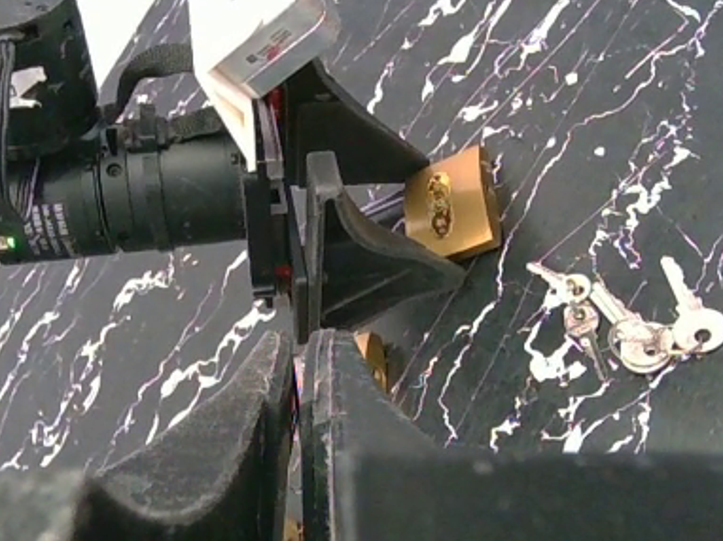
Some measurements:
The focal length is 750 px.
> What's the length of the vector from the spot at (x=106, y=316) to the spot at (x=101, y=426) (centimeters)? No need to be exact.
~9 cm
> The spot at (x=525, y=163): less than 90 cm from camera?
Yes
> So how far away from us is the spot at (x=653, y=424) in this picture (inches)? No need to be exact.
~11 in
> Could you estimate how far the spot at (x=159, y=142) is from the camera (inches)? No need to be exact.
~12 in
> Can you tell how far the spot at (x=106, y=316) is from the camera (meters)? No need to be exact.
~0.55 m
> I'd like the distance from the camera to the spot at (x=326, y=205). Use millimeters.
~268 mm
